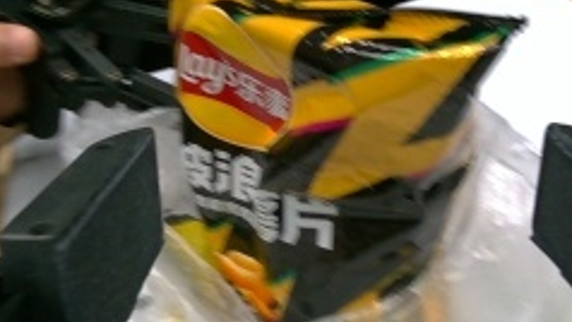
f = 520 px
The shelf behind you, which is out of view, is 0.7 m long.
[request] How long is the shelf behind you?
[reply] The shelf behind me is 0.7 m long.
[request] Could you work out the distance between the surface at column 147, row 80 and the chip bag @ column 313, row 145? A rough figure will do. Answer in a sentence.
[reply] As the crow flies, the surface at column 147, row 80 to the chip bag @ column 313, row 145 is 15 centimetres.
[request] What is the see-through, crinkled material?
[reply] Clear plastic
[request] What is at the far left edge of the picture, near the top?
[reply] Part of a person's finger
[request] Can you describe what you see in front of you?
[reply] A black and yellow bag of Lay's chips stands in the middle of the view, surrounded by clear, crinkled plastic. Dark gripper jaws show at the left and right edges, and part of a finger and some black mechanical parts are at the upper left. The picture is somewhat blurry.
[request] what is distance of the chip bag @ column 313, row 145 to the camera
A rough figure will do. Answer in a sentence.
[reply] The estimated depth of the chip bag @ column 313, row 145 from the camera is 16 centimetres.
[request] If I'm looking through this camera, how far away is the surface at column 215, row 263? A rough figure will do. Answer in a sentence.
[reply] The distance between the lens and the surface at column 215, row 263 is 24 centimetres.
